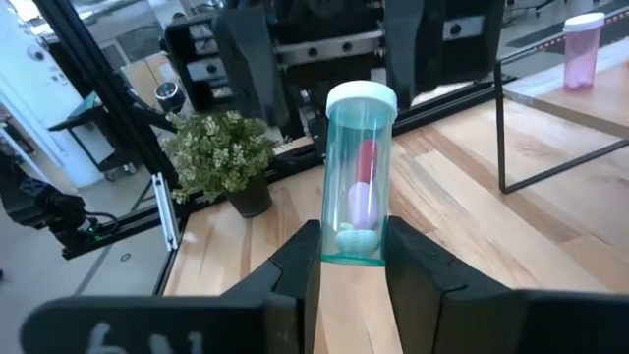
Camera distance of the point at [44, 122], in m? Just the number.
=> 3.49
For this photo, is the point at [198, 30] or the point at [580, 69] closer to the camera?
=> point at [198, 30]
is the point at [113, 159] more distant from the lens than the point at [209, 233]
Answer yes or no.
=> yes
Depth of the point at [10, 245] from the viewer, in m? Just the number.
=> 3.29
Could you estimate how far the point at [68, 97] is from the camera, in m? Just the number.
=> 3.57
Say how far the point at [580, 69] is from the point at [198, 30]. [m] Just the number.
=> 0.33
